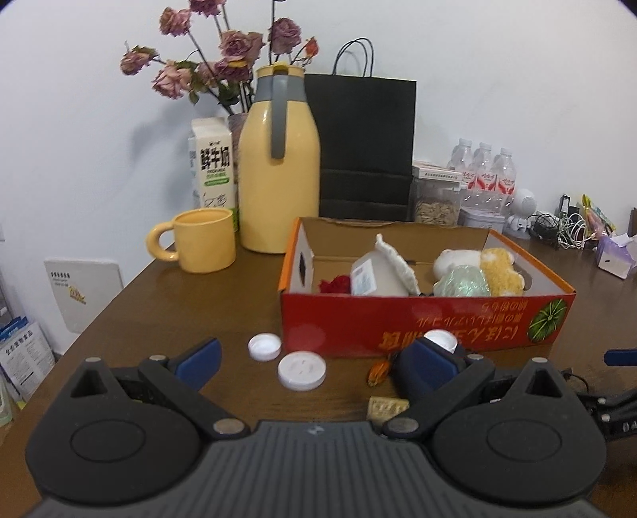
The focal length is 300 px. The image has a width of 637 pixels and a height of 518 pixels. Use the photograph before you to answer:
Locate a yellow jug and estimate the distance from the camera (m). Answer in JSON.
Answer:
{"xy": [279, 167], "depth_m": 0.423}

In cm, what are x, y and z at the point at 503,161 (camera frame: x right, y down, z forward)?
(47.5, -26.5, 61.0)

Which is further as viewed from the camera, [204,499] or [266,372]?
[266,372]

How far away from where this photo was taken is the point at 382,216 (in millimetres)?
593

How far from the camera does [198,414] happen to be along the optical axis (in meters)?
0.062

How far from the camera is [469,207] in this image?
0.623 metres

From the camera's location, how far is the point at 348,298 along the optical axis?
0.231m

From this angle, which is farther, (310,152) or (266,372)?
(310,152)

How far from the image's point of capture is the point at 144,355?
0.818 ft

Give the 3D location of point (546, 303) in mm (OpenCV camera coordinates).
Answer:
(236, 38, 236)

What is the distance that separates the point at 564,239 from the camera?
2.052 feet

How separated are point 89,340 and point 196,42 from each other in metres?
0.689

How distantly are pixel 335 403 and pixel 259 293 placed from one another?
0.626 ft

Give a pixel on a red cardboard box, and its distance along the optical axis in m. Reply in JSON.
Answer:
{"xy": [398, 319], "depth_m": 0.241}

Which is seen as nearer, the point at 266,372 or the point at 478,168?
the point at 266,372

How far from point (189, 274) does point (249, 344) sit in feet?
0.663

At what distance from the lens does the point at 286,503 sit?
3.8 centimetres

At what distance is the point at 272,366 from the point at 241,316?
9.0cm

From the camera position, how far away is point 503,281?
31.3 centimetres
